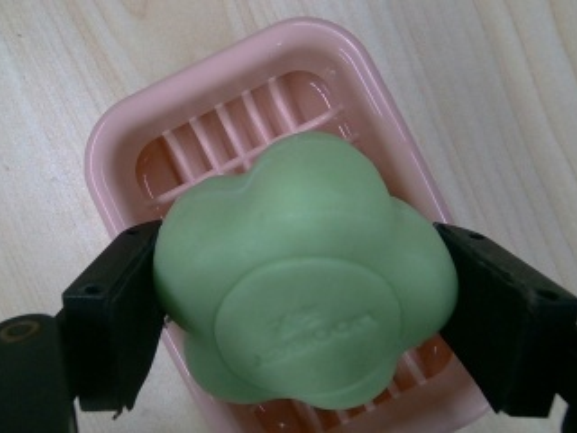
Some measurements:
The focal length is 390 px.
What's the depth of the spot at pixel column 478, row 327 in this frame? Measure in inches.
3.2 inches, roughly.
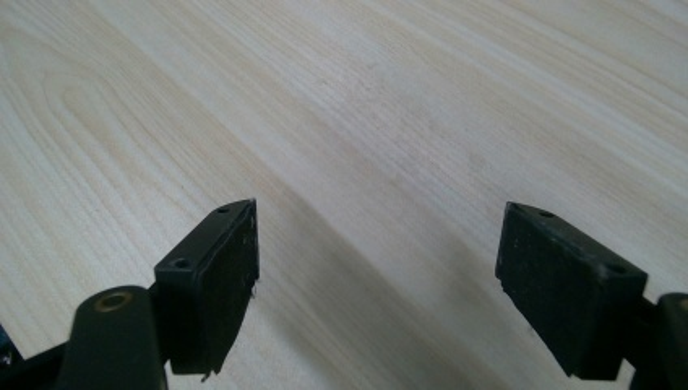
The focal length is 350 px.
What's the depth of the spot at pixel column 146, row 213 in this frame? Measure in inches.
5.3 inches, roughly.
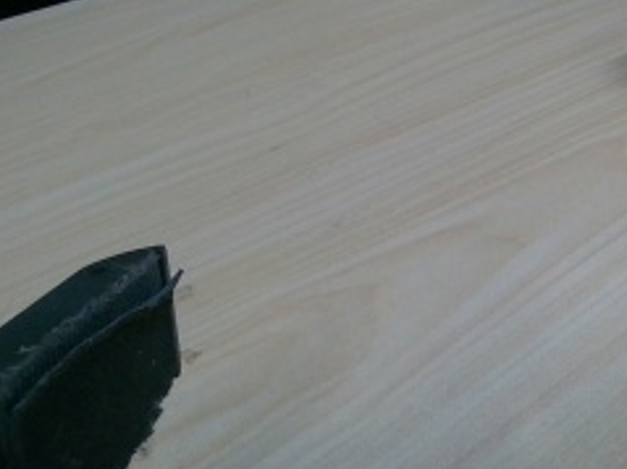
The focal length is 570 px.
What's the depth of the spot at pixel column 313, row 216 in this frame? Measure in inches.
8.6 inches, roughly.
